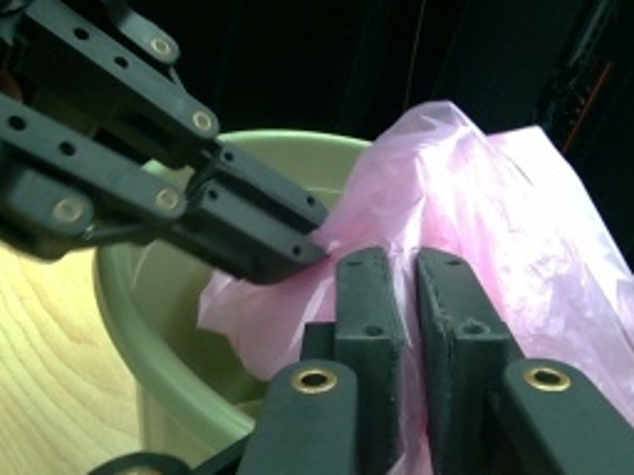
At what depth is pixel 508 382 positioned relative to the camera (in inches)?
2.61

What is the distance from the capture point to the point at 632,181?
1558 millimetres

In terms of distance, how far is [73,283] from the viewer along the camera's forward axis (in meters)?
0.43

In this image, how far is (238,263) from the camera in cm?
15.1

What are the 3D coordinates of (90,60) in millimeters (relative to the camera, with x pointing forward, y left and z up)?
(140, 56, 44)

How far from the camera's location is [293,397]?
65 mm

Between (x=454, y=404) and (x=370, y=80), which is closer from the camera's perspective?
(x=454, y=404)

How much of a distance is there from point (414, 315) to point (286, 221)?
0.07m

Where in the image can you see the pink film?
(538, 243)

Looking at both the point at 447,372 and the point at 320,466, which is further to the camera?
the point at 447,372

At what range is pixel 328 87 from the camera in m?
1.59

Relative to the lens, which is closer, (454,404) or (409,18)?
(454,404)

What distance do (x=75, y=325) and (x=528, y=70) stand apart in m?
1.40

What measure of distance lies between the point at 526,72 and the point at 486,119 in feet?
0.54

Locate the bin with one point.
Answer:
[147, 330]

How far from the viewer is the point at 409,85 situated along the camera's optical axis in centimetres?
154.7

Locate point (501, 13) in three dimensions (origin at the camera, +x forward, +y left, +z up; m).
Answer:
(1.406, -0.489, 0.592)

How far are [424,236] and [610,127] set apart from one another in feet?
6.22

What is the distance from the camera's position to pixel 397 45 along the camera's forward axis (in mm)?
1490
